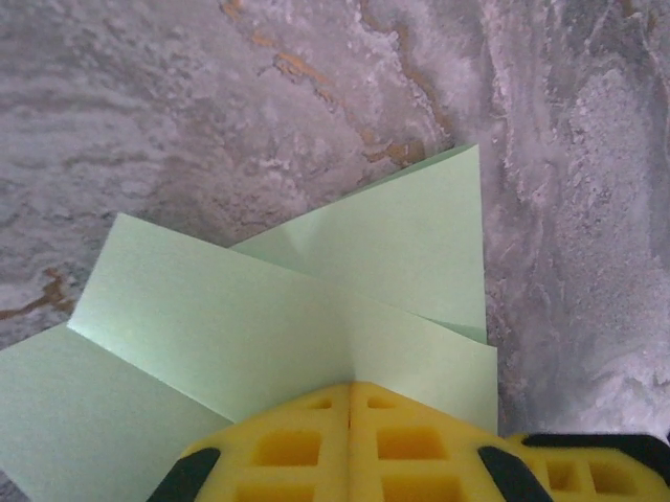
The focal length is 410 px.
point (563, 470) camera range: 11.6 cm
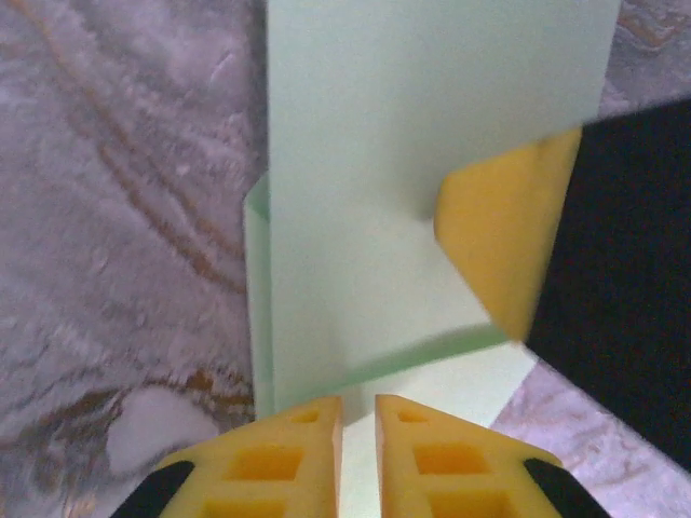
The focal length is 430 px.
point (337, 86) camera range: 8.6 cm
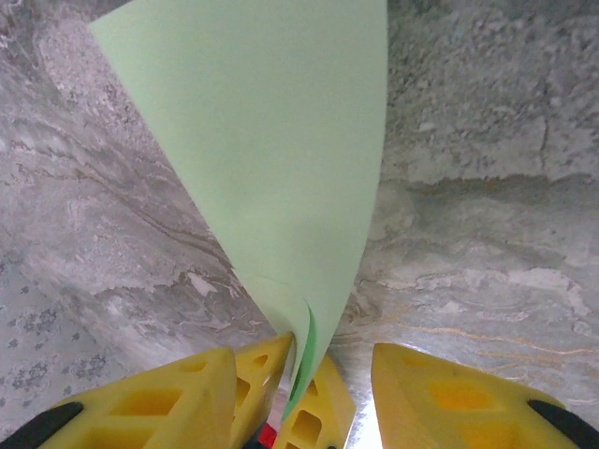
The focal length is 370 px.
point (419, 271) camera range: 10.9 cm
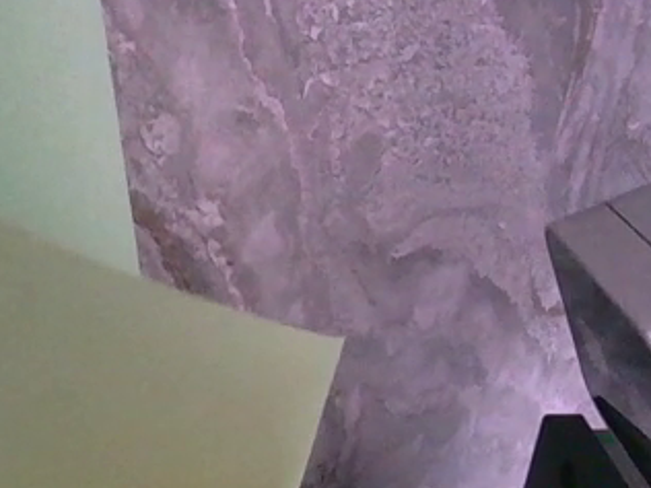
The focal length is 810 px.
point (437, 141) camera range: 17.1 cm
